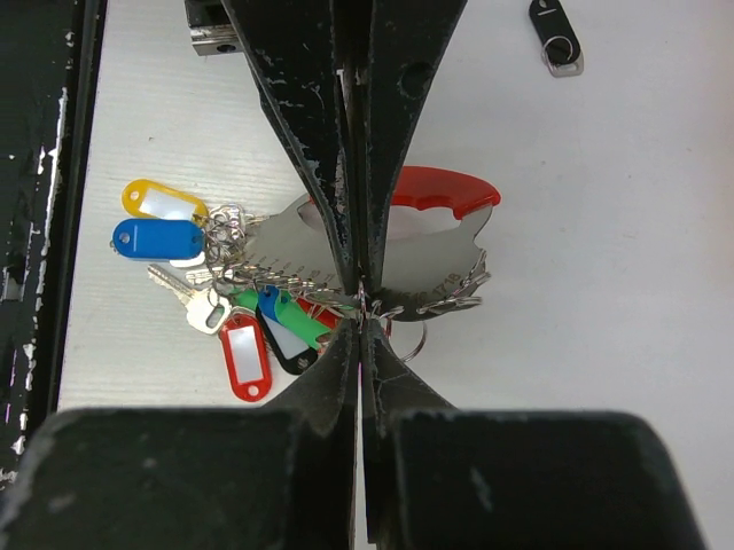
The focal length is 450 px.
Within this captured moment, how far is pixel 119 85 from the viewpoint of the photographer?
255 millimetres

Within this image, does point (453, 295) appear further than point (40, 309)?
No

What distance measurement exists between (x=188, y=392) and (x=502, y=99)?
25.4cm

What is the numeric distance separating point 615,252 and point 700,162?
0.281 ft

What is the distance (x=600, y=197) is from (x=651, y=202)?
3.5 cm

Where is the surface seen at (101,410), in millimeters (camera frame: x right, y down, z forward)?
(-20, 10, 34)

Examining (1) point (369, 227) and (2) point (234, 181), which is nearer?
(1) point (369, 227)

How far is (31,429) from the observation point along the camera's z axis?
0.235m

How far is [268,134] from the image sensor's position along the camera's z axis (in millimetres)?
260

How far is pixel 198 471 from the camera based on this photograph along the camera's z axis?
0.102ft

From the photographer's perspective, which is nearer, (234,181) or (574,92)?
(234,181)

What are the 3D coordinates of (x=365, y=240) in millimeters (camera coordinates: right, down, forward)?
(0, -11, 137)

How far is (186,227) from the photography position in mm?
245

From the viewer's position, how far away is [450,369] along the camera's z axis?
0.258m

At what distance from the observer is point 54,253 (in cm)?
24.3

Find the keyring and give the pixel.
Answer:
(434,190)

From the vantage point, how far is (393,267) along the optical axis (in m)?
0.162

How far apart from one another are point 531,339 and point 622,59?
0.630ft
